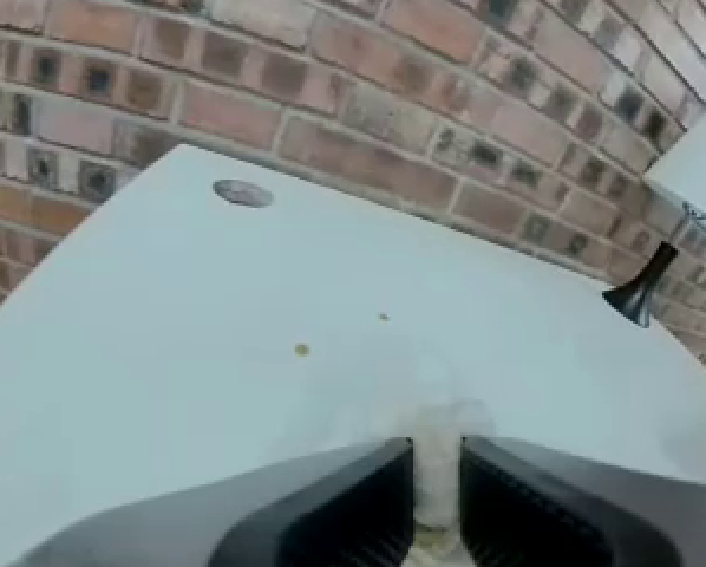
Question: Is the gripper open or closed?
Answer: The gripper is partly closed, with its fingers around a soft white item.

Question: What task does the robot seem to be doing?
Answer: It seems to be wiping spots off a white surface with something soft and white.

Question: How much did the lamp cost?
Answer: I can't tell the lamp's price from the photo.

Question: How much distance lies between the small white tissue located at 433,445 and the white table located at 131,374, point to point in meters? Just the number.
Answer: 0.133

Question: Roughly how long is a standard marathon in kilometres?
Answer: About 42 kilometres

